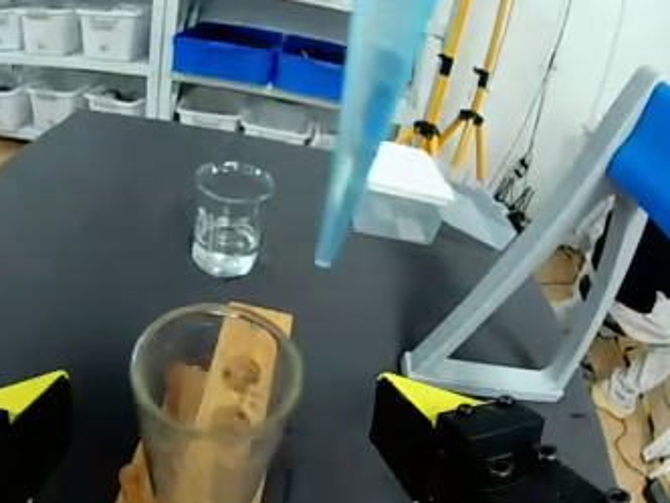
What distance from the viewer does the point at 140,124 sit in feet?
1.872

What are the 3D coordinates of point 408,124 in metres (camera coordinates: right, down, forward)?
(0.341, -0.545, 1.803)

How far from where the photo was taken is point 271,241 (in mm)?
422

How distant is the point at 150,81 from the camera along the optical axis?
1.605 metres

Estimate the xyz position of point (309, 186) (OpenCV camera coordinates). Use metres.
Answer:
(-0.031, -0.081, 0.532)

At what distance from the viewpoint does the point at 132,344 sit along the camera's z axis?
27.5 centimetres

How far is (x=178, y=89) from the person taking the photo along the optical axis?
1.810 m

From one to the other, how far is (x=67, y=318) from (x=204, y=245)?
0.129 m

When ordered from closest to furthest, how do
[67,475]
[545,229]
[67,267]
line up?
1. [67,475]
2. [545,229]
3. [67,267]

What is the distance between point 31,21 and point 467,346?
2.099 metres

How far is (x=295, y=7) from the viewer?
1937 mm

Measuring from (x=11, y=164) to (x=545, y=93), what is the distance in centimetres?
257.1

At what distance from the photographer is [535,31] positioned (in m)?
1.968

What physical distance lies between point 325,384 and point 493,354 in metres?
0.171

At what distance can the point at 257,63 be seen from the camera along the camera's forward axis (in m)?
1.529

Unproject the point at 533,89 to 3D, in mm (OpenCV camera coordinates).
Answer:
(1205, -882, 2161)

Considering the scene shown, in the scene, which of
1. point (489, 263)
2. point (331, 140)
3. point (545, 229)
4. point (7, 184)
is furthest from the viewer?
point (331, 140)

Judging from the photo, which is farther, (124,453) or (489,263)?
(489,263)

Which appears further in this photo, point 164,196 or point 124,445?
point 164,196

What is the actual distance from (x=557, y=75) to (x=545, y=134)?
36.6cm

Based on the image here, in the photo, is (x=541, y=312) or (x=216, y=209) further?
(x=541, y=312)

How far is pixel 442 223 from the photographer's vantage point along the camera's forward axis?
0.546m

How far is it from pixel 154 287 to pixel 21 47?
6.808ft
